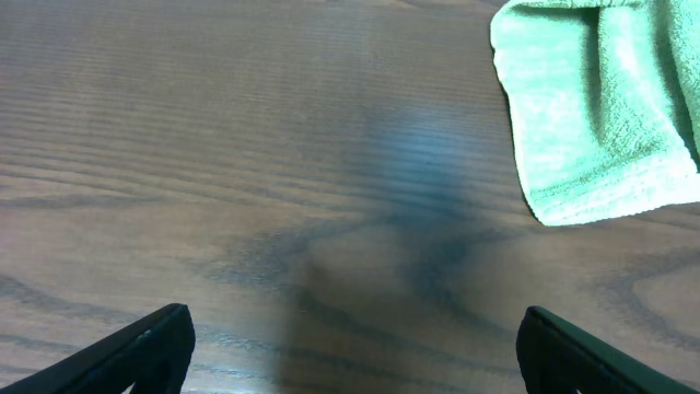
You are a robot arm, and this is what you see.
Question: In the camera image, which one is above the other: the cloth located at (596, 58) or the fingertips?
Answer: The cloth located at (596, 58)

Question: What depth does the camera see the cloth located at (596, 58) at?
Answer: 26.4 cm

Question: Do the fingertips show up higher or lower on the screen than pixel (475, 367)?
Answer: Higher

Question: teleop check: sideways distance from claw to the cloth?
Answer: 18.3 cm right

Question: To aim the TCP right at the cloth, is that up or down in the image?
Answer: Up

